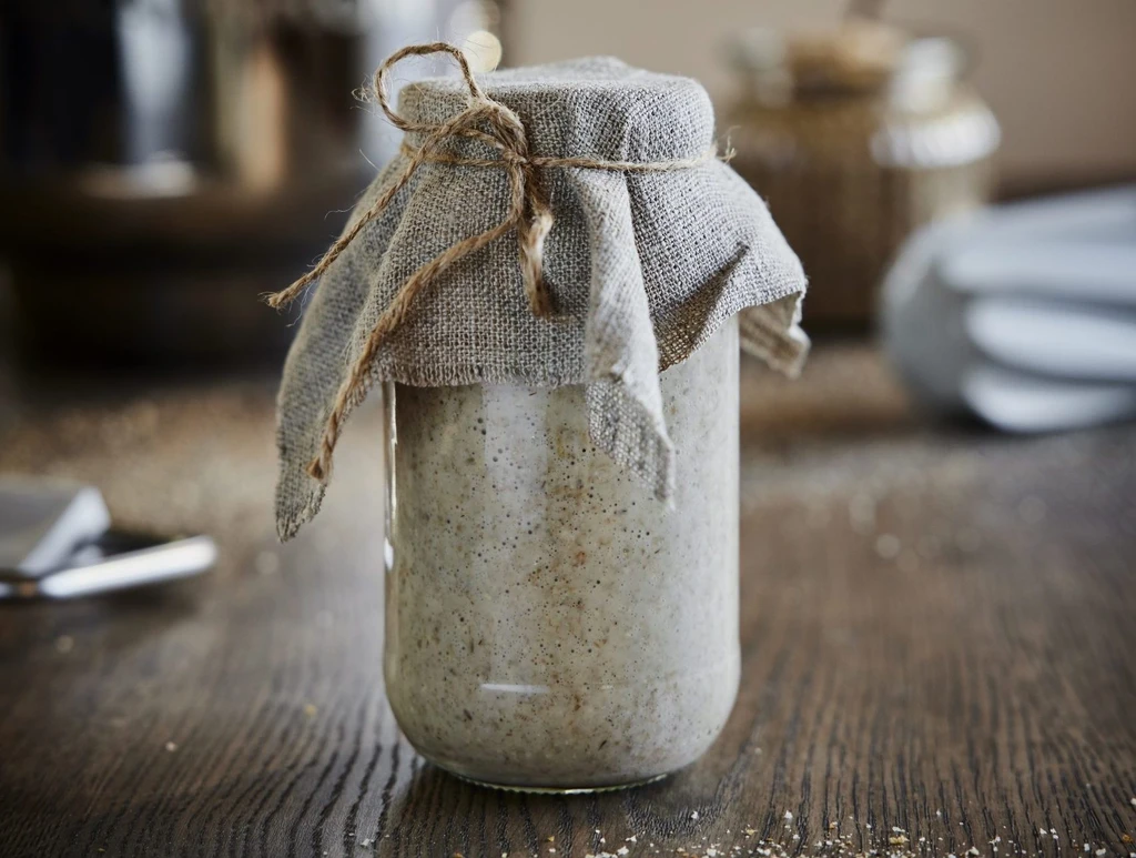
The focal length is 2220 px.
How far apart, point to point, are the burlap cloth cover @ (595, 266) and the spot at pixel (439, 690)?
12.7 centimetres
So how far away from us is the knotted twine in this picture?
54.6 centimetres
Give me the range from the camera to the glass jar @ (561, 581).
57.2 centimetres
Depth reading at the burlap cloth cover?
53.4 centimetres
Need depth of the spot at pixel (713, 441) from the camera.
58.8 centimetres
